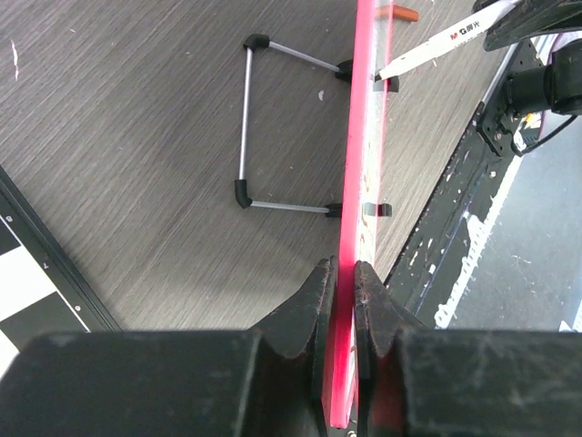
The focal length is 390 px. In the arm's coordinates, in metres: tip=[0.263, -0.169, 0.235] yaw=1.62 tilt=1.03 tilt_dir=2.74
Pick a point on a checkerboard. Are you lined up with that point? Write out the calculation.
Checkerboard: at (29, 298)
Spot straight below the gripper: (193, 244)
Gap right in the picture ≈ -0.107 m
Gap up in the picture ≈ -0.031 m
Picture right, in the arm's axes = (cos(yaw), sin(yaw)) = (cos(1.62), sin(1.62)) = (-0.049, 0.999)
Picture up, in the arm's axes = (-sin(yaw), cos(yaw)) = (-0.999, -0.049)
Move = gap right * picture right + gap up * picture up = -0.107 * (-0.049, 0.999) + (-0.031) * (-0.999, -0.049) = (0.036, -0.105) m
Goal = tip + move = (0.263, -0.169) + (0.036, -0.105) = (0.299, -0.274) m
Distance to move = sqrt(0.036^2 + (-0.105)^2) = 0.111 m
Lined up (within 0.02 m)? 0.111 >= 0.02, so no
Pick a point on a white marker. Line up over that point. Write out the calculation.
White marker: at (463, 32)
Spot straight below the gripper: (193, 244)
Gap right in the picture ≈ 0.072 m
Gap up in the picture ≈ 0.111 m
Picture right, in the arm's axes = (cos(yaw), sin(yaw)) = (cos(1.62), sin(1.62)) = (-0.049, 0.999)
Picture up, in the arm's axes = (-sin(yaw), cos(yaw)) = (-0.999, -0.049)
Move = gap right * picture right + gap up * picture up = 0.072 * (-0.049, 0.999) + 0.111 * (-0.999, -0.049) = (-0.114, 0.066) m
Goal = tip + move = (0.263, -0.169) + (-0.114, 0.066) = (0.149, -0.103) m
Distance to move = sqrt((-0.114)^2 + 0.066^2) = 0.132 m
Already lined up (within 0.02 m)? 0.132 >= 0.02, so no
